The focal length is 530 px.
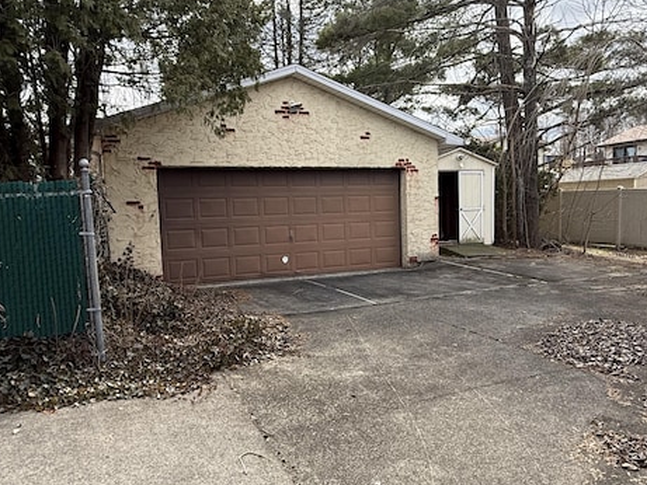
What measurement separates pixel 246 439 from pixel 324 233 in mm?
7868

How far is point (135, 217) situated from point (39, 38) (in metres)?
3.70

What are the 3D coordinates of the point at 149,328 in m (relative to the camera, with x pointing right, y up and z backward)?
(-2.02, -1.01, -6.13)

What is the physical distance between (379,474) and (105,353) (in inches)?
122

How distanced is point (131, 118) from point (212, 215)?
2.29 metres

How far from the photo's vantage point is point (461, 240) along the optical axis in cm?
1616

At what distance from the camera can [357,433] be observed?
12.1 feet

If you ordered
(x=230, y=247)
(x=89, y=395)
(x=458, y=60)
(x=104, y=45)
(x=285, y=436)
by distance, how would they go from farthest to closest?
1. (x=458, y=60)
2. (x=230, y=247)
3. (x=104, y=45)
4. (x=89, y=395)
5. (x=285, y=436)

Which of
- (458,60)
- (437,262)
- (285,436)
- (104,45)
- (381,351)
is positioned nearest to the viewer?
(285,436)

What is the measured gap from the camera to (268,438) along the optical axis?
3.65 metres

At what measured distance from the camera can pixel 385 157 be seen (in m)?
11.7

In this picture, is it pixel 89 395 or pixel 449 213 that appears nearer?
pixel 89 395

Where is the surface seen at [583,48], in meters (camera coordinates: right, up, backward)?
(6.56, 4.89, -13.36)

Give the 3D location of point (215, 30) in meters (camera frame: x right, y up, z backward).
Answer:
(-1.46, 2.88, -7.32)

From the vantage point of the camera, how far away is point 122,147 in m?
9.46

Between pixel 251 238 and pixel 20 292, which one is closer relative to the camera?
pixel 20 292

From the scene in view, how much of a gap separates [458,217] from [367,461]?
13783 mm

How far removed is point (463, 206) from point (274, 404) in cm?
1296

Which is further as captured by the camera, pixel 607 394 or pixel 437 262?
pixel 437 262

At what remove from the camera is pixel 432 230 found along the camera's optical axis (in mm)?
12460

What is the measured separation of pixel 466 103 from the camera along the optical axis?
16264 millimetres

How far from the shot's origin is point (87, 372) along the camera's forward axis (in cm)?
480

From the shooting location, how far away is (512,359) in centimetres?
528
